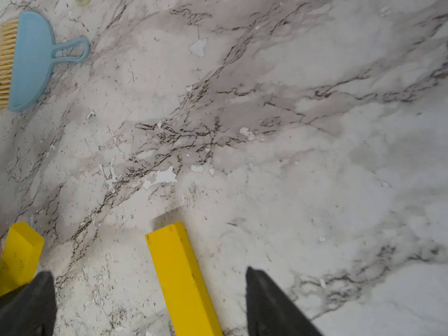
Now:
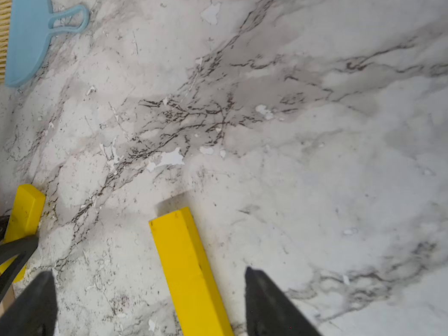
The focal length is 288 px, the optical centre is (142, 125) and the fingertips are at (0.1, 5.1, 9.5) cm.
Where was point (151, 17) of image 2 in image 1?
[146, 49]
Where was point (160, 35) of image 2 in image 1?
[153, 65]
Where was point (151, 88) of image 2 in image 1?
[146, 112]
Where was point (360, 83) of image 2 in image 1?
[327, 108]
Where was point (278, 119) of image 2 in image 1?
[259, 139]
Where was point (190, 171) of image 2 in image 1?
[183, 188]
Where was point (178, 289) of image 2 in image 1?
[173, 299]
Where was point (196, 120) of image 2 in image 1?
[188, 141]
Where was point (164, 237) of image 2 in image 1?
[160, 249]
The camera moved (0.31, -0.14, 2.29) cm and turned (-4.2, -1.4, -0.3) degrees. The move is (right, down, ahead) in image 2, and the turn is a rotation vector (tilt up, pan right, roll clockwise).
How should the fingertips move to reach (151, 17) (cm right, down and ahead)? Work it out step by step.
Match in image 1: (146, 49)
Lens distortion: small
Corrected for the turn = (146, 49) rotated by (4.2, 1.4, 0.3) degrees = (154, 26)
Shift in y = 26 - 17 = 9 px, too small to triangulate
Estimated depth ≈ 24.7 cm
Right of the camera ≈ 0.8 cm
Down from the camera ≈ -8.7 cm
Offset = (right, down, depth) - fingertips = (0.8, -8.7, 24.7) - (0.1, 5.1, 9.5) = (0.7, -13.8, 15.2) cm
Between the fingers? no
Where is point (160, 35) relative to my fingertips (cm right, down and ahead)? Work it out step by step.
Match in image 1: (153, 65)
Lens distortion: small
Corrected for the turn = (153, 65) rotated by (4.2, 1.4, 0.3) degrees = (161, 43)
Shift in y = 43 - 35 = 8 px, too small to triangulate
Estimated depth ≈ 24.2 cm
Right of the camera ≈ 1.5 cm
Down from the camera ≈ -7.1 cm
Offset = (right, down, depth) - fingertips = (1.5, -7.1, 24.2) - (0.1, 5.1, 9.5) = (1.4, -12.2, 14.7) cm
Between the fingers? no
